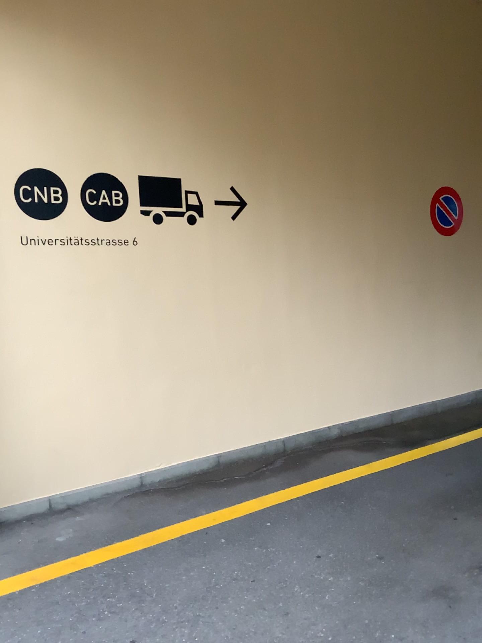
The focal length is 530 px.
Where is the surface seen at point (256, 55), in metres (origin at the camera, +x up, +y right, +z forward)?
(2.07, 0.13, 4.23)

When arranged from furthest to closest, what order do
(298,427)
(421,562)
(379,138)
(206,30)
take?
(379,138), (298,427), (206,30), (421,562)

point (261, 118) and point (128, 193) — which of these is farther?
point (261, 118)

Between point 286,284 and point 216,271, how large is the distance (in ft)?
2.22

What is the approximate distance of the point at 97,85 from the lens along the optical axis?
3594 millimetres

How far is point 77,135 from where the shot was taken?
3.54m

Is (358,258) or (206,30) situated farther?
(358,258)

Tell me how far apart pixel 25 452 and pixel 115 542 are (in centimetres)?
93

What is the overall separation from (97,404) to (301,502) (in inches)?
60.0

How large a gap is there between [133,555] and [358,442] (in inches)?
92.6

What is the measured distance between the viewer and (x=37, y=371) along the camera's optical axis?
136 inches

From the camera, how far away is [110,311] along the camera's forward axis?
3.70 metres

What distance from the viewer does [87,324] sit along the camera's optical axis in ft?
11.9

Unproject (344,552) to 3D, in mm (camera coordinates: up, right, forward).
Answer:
(-1243, 543, 2764)

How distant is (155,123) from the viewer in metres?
3.82

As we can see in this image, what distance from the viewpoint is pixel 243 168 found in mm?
4227

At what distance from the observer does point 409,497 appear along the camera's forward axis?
338 cm

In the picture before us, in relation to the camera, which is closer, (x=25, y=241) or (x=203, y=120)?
(x=25, y=241)

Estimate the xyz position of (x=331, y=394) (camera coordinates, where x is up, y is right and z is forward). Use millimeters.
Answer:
(-719, 823, 4766)

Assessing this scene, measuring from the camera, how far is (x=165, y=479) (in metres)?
3.86

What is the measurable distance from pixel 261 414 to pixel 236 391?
1.05 feet

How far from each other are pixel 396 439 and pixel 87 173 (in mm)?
3264

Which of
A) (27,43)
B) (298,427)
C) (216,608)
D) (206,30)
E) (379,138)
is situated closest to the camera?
(216,608)
